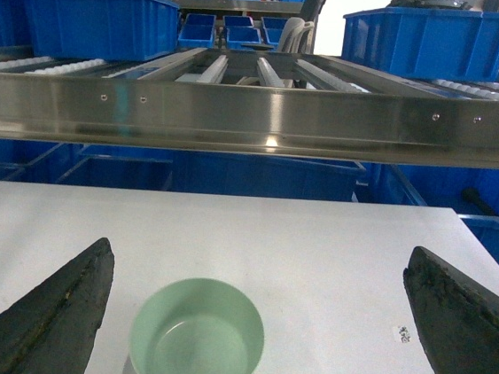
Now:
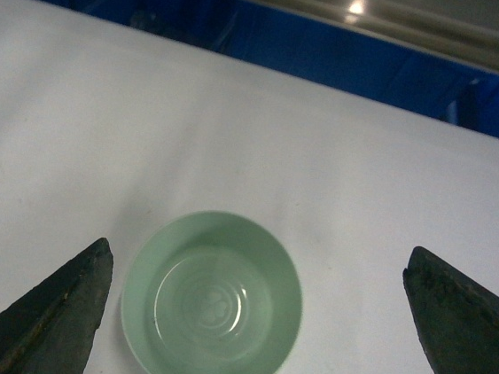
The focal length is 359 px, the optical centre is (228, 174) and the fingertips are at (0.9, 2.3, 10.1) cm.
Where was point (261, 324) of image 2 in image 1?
[238, 361]
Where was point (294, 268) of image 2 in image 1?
[255, 309]
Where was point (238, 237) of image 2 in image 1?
[208, 299]
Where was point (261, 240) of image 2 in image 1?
[225, 295]
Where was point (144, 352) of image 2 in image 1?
out of view
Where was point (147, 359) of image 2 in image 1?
out of view
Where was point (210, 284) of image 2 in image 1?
[193, 343]
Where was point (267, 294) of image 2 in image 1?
[239, 339]
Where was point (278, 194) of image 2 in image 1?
[232, 270]
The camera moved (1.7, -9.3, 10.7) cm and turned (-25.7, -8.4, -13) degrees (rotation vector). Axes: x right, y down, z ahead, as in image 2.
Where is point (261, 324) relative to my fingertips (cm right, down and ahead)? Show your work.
Match in image 1: (238, 361)
Lens distortion: small
With the camera's turn undone = (238, 361) rotated by (25.7, 8.4, 13) degrees = (267, 190)
Disparity in y = 190 - 324 = -134 px
Pixels from centre = 190 - 174 = 16 px
Depth = (focal length * move down - pixels from centre * move ahead) / disparity = (359 * (-9.3) - 16 * 10.7) / (-134) = (-3338.7 - 171.2) / (-134) = -3509.9 / (-134) = 26.2 cm
Right of the camera: about 2.4 cm
Down from the camera: about 11.1 cm
Offset = (right, down, depth) - fingertips = (2.4, 11.1, 26.2) - (0.9, 2.3, 10.1) = (1.5, 8.8, 16.1) cm
Between the fingers? no
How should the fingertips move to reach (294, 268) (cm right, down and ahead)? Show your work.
Match in image 1: (255, 309)
Lens distortion: small
With the camera's turn undone = (255, 309) rotated by (25.7, 8.4, 13) degrees = (294, 152)
Disparity in y = 152 - 268 = -116 px
Pixels from centre = 152 - 174 = -22 px
Depth = (focal length * move down - pixels from centre * move ahead) / disparity = (359 * (-9.3) - (-22) * 10.7) / (-116) = (-3338.7 - (-235.4)) / (-116) = -3103.3 / (-116) = 26.8 cm
Right of the camera = (x - centre x) * depth / focal length = (294 - 228) * 26.8 / 359 = 4.9 cm
Down from the camera = (y - centre y) * depth / focal length = (268 - 174) * 26.8 / 359 = 7.0 cm
Offset = (right, down, depth) - fingertips = (4.9, 7.0, 26.8) - (0.9, 2.3, 10.1) = (4.0, 4.7, 16.7) cm
Between the fingers? no
